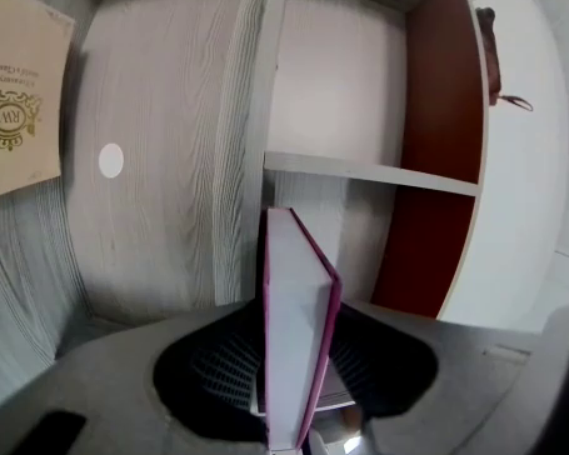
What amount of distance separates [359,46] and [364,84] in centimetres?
5.8

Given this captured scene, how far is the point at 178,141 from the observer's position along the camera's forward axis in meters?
0.192

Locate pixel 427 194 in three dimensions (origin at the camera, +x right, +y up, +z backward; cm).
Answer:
(19.2, 4.2, -21.3)

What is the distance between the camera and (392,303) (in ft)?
0.882

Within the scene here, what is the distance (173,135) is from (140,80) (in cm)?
9.2

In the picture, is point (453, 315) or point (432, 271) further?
point (453, 315)

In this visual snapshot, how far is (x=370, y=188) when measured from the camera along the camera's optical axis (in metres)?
0.232

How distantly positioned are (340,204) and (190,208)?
18.6 centimetres

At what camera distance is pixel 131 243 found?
22.1 cm

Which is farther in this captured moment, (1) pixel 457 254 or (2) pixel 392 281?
(2) pixel 392 281

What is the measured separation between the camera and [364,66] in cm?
18.7

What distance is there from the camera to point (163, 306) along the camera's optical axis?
0.823 feet

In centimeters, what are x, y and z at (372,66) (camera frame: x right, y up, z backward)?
(11.7, 21.7, -18.8)

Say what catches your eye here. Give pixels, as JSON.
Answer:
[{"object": "tan book", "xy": [8, 94]}]

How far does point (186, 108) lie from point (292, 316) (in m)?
0.234

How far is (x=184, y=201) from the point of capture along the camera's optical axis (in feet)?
0.699

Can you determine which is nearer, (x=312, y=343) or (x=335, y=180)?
(x=312, y=343)

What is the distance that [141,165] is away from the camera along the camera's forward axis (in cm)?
19.5
